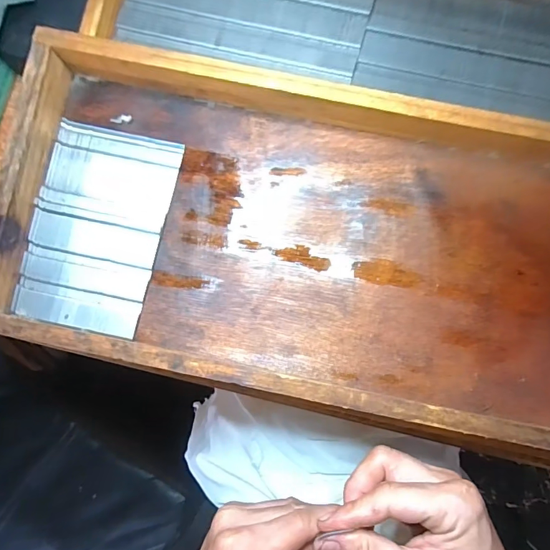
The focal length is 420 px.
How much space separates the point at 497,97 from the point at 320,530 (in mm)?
339

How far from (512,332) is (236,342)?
187 millimetres

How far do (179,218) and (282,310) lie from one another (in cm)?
9.5

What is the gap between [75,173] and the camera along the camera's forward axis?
0.318m

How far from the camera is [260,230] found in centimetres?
29.7

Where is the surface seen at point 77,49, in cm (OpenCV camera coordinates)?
(-12.4, -14.0, 30.5)

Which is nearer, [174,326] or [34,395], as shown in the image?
[174,326]

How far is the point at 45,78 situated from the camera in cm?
30.9

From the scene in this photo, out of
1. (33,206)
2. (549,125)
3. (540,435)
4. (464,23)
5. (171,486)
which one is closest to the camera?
(540,435)

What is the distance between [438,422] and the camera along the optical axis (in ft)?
0.759

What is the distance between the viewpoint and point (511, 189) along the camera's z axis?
0.286m

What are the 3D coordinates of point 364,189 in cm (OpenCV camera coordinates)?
(6.3, -5.7, 29.6)

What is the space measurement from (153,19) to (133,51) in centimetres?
8.5

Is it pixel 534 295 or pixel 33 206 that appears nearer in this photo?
pixel 534 295

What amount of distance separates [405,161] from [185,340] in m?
0.195

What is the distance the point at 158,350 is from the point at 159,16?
0.266 m

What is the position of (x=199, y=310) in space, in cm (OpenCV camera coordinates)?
(-5.1, 2.6, 29.0)

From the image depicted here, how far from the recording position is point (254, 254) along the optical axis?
0.294m

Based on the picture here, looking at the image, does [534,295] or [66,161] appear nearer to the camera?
[534,295]

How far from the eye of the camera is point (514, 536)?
88.7 centimetres

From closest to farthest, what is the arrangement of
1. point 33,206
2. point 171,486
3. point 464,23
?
point 33,206 → point 464,23 → point 171,486

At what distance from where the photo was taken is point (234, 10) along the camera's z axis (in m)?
0.362

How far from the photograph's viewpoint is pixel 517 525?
89.1 centimetres
